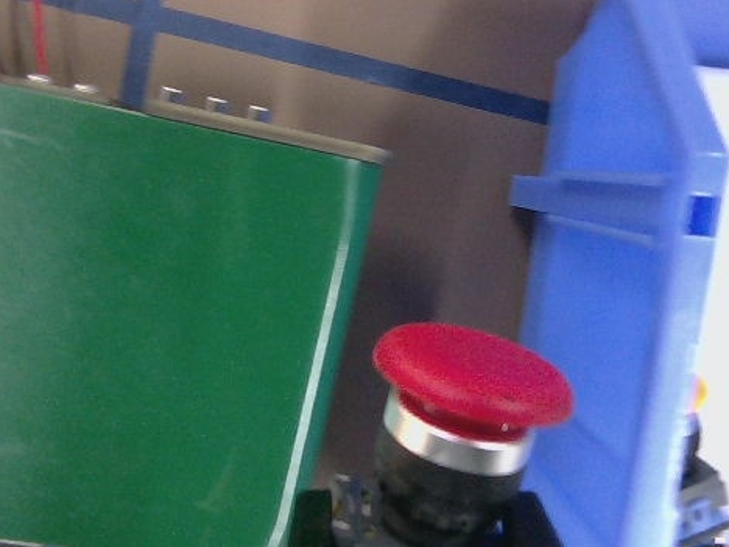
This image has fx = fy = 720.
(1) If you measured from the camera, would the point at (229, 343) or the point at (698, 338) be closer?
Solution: point at (698, 338)
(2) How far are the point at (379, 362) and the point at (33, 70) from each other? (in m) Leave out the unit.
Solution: 0.214
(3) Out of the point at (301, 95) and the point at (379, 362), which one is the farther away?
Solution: point at (301, 95)
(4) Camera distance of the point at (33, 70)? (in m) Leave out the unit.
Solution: 0.286
